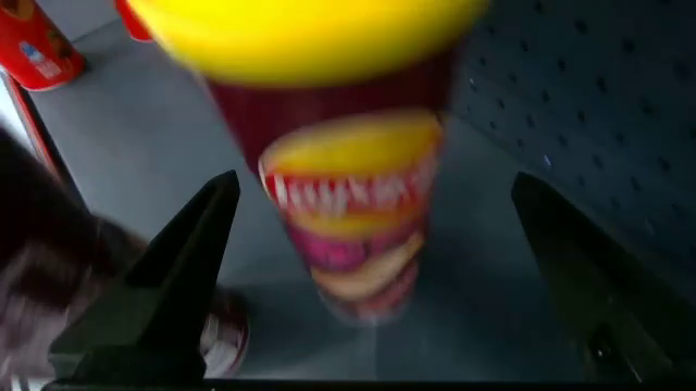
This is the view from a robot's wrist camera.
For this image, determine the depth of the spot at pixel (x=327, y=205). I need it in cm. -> 9.2
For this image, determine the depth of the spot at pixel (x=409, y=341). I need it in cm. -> 21.4
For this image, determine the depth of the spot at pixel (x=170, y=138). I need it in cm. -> 32.4
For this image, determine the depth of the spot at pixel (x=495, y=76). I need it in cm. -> 25.2
